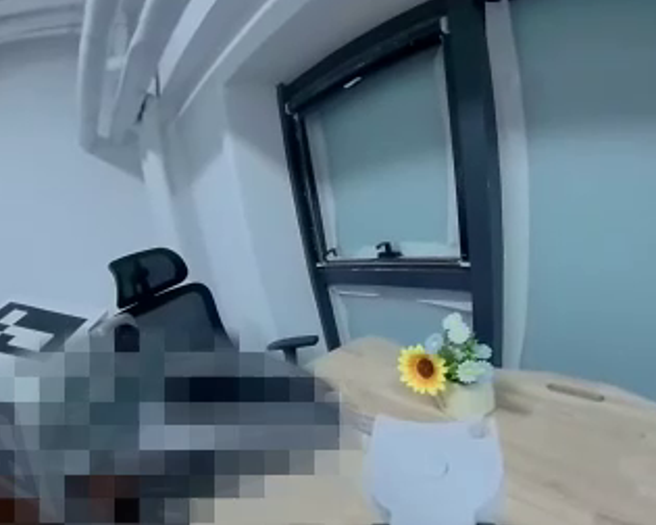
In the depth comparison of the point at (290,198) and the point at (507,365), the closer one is the point at (507,365).
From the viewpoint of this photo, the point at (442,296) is 42.7 in away.
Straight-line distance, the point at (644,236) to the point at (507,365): 24.2 in.
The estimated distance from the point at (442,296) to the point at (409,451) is 41.4 in.
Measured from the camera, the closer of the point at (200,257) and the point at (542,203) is the point at (542,203).
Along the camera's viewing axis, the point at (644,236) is 21.8 in out.
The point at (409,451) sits 4.1 in from the camera.
